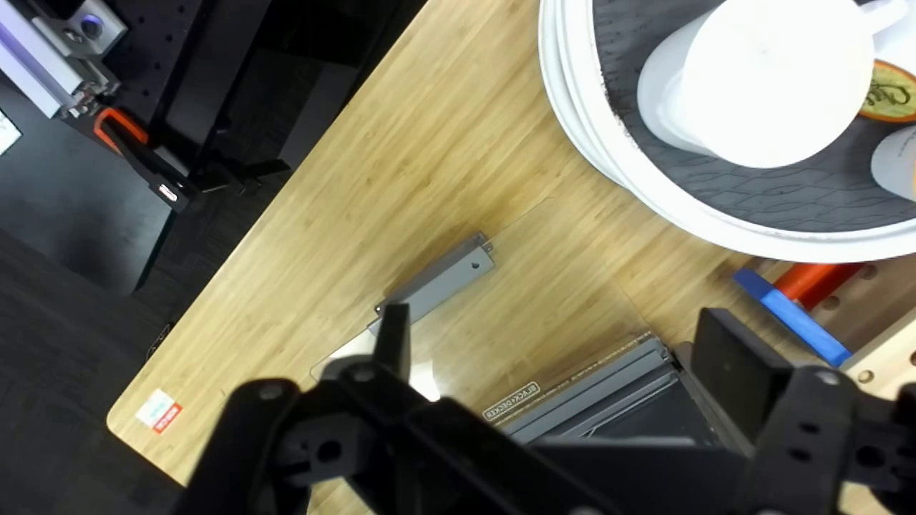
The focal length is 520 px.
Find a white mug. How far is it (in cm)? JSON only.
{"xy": [777, 82], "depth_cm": 21.3}
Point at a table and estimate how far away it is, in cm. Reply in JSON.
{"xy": [486, 143], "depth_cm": 48.0}
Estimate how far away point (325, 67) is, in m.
1.058
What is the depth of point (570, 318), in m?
0.521
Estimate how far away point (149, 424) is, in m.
0.605
